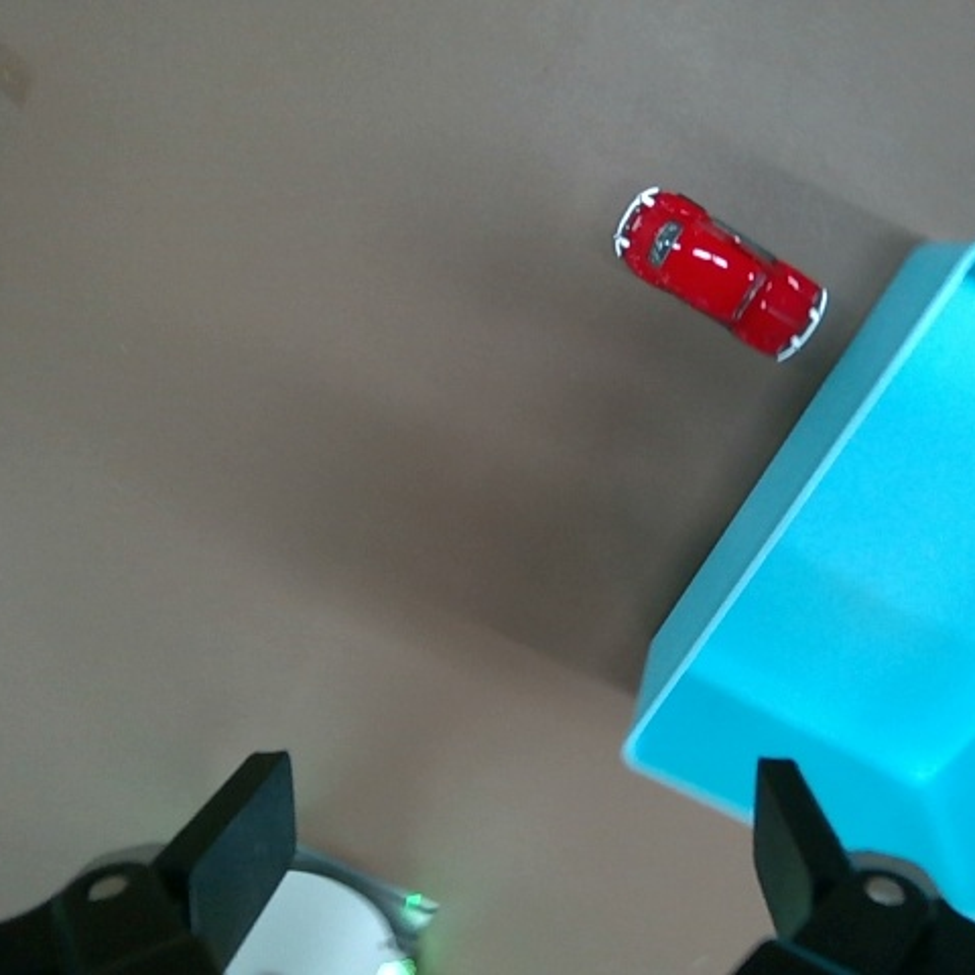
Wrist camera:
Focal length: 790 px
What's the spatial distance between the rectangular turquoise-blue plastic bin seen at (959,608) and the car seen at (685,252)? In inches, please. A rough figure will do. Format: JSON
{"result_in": 11}

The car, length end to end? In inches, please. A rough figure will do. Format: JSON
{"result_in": 5}

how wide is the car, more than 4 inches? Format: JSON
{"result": false}

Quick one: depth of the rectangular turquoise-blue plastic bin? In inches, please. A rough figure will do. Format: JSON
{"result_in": 19}

